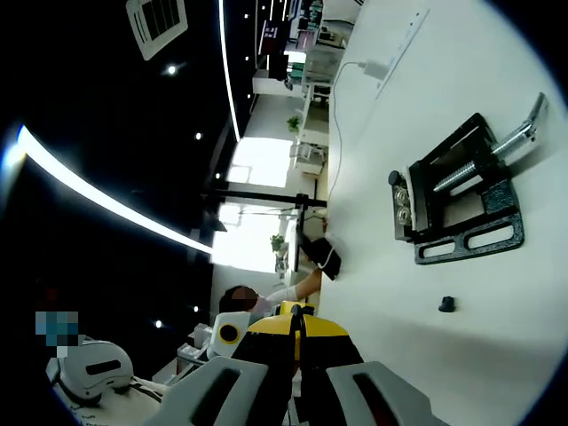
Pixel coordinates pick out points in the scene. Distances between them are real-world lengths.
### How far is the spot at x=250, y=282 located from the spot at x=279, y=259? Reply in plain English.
Between the spot at x=250, y=282 and the spot at x=279, y=259, the distance is 1.08m.

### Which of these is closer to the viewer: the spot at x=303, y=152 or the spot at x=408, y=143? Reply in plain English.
Weighing the spot at x=303, y=152 against the spot at x=408, y=143 for camera distance, the nearer is the spot at x=408, y=143.

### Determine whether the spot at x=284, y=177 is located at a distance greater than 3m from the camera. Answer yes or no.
yes

